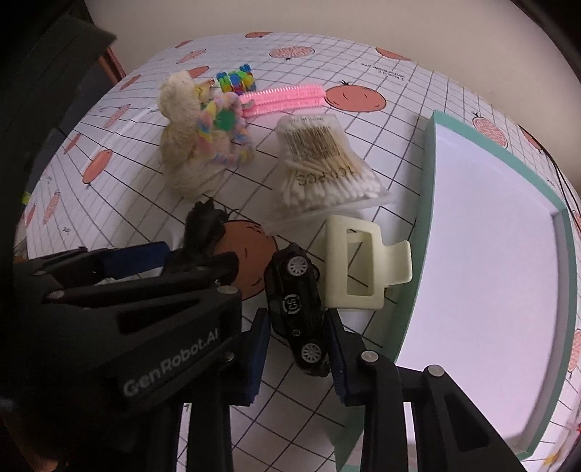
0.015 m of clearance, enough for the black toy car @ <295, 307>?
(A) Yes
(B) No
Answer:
(B)
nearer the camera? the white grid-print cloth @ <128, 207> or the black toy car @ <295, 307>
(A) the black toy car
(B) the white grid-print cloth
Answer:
(A)
